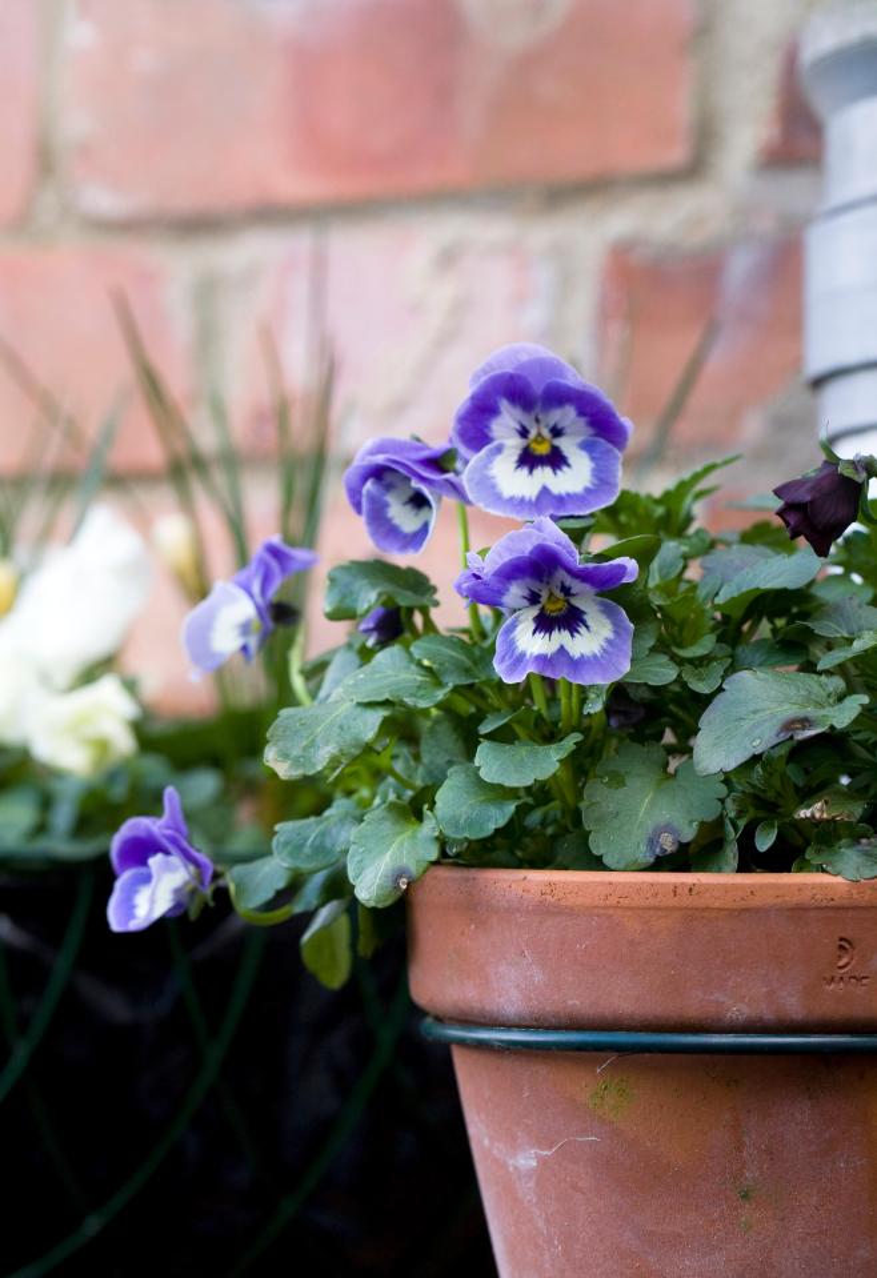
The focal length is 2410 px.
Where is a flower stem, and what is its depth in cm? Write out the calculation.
Location: (463, 557)
Opposite edges: (459, 501), (477, 641)
Size in the image = sqrt((477 - 459)**2 + (641 - 501)**2) = 141 px
True size ~ 3.1 cm
Depth = focal length * true size / size in the image = 2410 * 3.1 / 141 = 53.0 cm
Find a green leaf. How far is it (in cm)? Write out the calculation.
Location: (768, 714)
Opposite edges: (695, 740), (861, 694)
Size in the image = sqrt((861 - 695)**2 + (740 - 694)**2) = 172 px
True size ~ 3.4 cm
Depth = focal length * true size / size in the image = 2410 * 3.4 / 172 = 47.6 cm
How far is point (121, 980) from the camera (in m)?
0.66
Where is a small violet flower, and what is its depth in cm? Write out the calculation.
Location: (552, 607)
Opposite edges: (489, 551), (624, 673)
Size in the image = sqrt((624 - 489)**2 + (673 - 551)**2) = 182 px
True size ~ 3.6 cm
Depth = focal length * true size / size in the image = 2410 * 3.6 / 182 = 47.7 cm
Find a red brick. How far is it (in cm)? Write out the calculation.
Location: (392, 321)
Opposite edges: (229, 367), (557, 273)
Size in the image = sqrt((557 - 229)**2 + (367 - 273)**2) = 341 px
True size ~ 12.5 cm
Depth = focal length * true size / size in the image = 2410 * 12.5 / 341 = 88.3 cm
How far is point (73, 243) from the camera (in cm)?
92.1
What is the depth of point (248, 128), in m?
0.91
